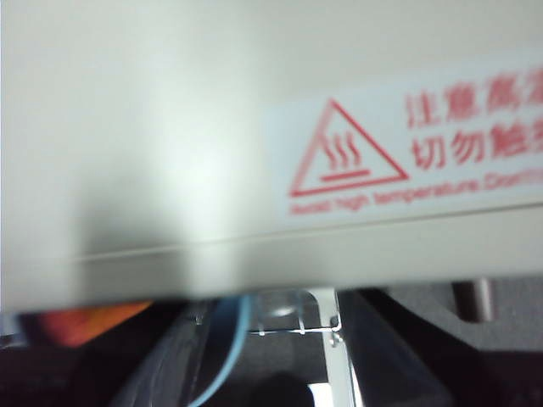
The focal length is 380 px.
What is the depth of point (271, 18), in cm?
7.2
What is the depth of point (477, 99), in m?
0.07
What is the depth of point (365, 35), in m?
0.07
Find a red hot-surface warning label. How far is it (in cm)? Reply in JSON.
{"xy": [407, 143], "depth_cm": 6.9}
